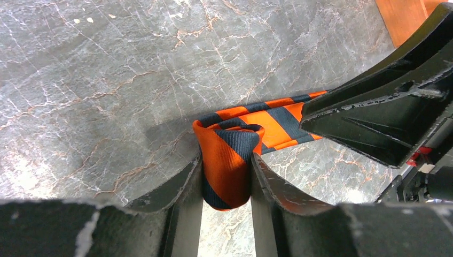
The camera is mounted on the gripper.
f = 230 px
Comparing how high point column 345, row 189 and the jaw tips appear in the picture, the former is lower.
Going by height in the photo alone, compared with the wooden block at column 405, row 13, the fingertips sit lower.
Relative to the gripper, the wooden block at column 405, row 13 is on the right.
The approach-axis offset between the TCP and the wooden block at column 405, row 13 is 25.3 centimetres.
